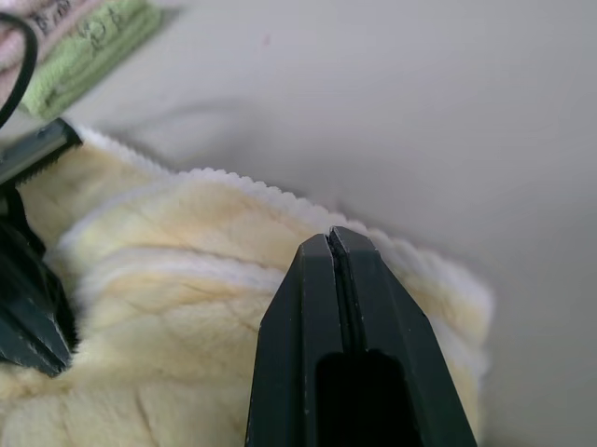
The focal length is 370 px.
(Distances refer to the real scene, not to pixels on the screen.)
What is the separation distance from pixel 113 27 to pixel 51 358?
0.350m

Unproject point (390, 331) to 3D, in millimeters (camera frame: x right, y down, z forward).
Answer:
(16, 18, 62)

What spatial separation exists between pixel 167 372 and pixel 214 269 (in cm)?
3.0

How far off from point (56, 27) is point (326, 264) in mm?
373

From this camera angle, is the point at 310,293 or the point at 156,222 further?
the point at 156,222

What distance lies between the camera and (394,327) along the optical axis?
6.3 centimetres

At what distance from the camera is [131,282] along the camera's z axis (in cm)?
11.3

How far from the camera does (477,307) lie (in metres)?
0.087

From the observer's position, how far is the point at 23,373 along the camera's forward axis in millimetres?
107

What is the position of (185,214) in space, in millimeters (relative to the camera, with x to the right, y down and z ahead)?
(-35, -3, 117)

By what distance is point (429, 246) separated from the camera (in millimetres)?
100

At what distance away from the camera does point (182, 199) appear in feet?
0.396

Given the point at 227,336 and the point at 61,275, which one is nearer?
the point at 227,336

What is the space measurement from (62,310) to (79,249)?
2.5 cm

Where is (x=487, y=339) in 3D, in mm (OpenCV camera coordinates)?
(44, 27, 83)

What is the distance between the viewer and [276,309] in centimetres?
6.9

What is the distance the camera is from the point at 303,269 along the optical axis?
0.074 metres

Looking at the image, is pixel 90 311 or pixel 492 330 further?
pixel 90 311

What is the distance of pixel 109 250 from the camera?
4.82 inches

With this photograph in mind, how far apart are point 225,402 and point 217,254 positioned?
4.5cm

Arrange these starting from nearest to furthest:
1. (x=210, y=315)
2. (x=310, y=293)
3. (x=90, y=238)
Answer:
1. (x=310, y=293)
2. (x=210, y=315)
3. (x=90, y=238)

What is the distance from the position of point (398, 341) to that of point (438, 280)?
0.037 m

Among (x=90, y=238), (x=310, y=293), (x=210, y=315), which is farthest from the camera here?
(x=90, y=238)
